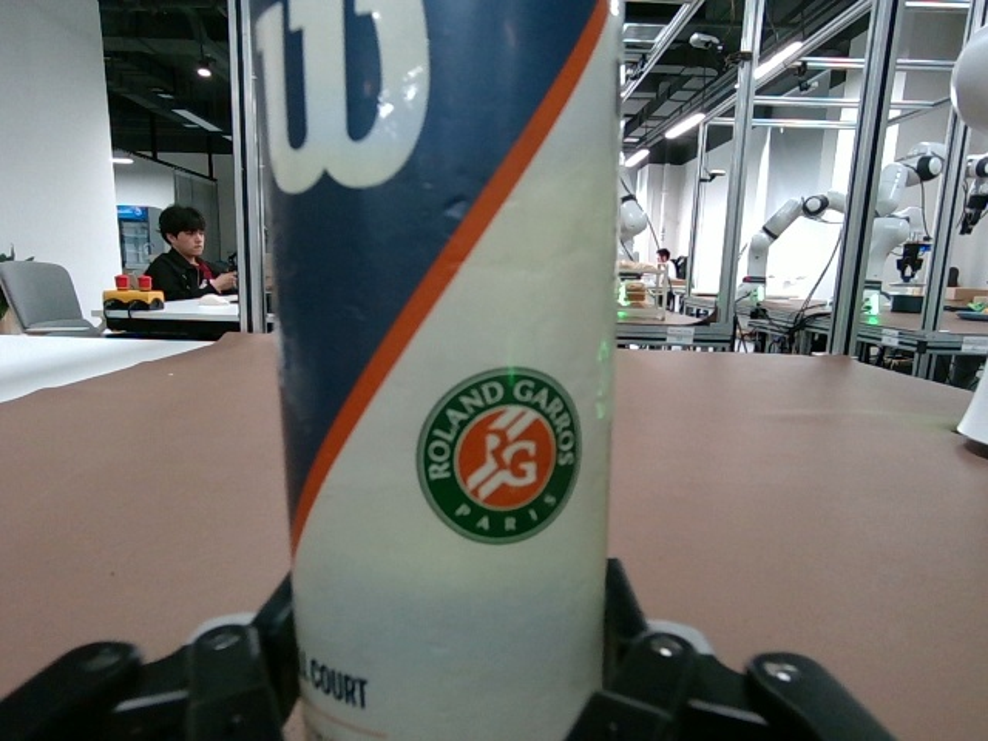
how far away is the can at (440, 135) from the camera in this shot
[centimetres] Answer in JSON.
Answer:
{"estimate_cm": 8.7}
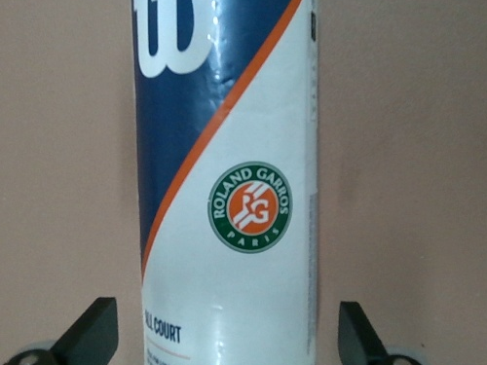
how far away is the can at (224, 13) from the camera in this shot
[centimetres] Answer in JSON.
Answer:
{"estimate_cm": 11.8}
